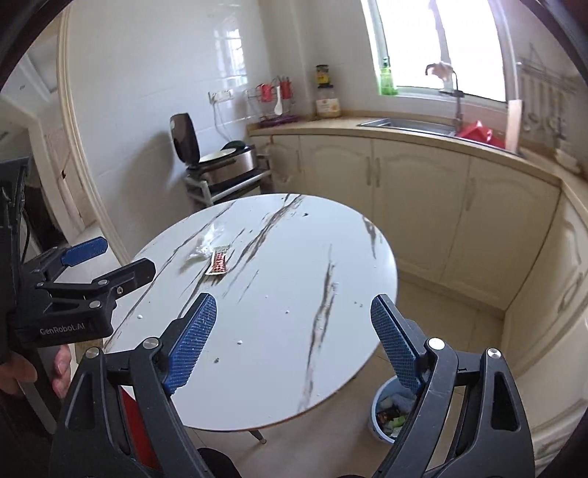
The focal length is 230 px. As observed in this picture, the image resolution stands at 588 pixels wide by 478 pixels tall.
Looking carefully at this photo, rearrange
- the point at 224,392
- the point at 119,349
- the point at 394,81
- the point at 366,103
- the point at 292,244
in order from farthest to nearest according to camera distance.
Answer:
the point at 366,103 > the point at 394,81 > the point at 292,244 > the point at 119,349 > the point at 224,392

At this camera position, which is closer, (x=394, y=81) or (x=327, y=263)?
(x=327, y=263)

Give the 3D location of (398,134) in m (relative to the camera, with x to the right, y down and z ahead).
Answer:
(0.383, -0.367, 0.684)

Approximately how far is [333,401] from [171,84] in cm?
151.6

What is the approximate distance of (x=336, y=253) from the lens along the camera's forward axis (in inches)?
12.98

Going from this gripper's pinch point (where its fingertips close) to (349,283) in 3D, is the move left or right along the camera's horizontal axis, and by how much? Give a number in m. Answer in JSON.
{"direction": "right", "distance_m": 0.073}

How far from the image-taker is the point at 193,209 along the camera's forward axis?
1.124m

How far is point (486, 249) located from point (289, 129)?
1.021 metres

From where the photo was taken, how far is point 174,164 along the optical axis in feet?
3.179

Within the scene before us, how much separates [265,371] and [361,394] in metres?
0.668

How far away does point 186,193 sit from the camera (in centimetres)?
106.6

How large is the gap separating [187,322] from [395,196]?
2.942ft

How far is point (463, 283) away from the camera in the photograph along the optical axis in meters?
0.759

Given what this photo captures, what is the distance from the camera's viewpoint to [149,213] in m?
0.954

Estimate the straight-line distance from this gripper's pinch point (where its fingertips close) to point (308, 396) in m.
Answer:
0.116

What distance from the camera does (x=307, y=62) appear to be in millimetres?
1078

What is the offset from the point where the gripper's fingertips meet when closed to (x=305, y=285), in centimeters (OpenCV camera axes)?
(1.6, 2.6, 15.8)

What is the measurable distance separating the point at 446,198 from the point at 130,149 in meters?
1.328

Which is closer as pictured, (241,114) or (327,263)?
(327,263)

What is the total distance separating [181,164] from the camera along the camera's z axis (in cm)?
99.7

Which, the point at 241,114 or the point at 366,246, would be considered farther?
the point at 241,114

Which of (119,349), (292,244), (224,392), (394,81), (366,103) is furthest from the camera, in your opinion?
(366,103)

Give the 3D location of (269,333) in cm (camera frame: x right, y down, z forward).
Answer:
(-2.5, 10.7, 23.5)

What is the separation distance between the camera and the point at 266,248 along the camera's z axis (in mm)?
369

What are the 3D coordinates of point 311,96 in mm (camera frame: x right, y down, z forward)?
(119, -869, 1195)

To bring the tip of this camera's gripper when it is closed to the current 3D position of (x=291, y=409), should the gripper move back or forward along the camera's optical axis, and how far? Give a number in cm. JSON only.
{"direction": "forward", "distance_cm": 3.0}

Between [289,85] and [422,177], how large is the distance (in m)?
0.946
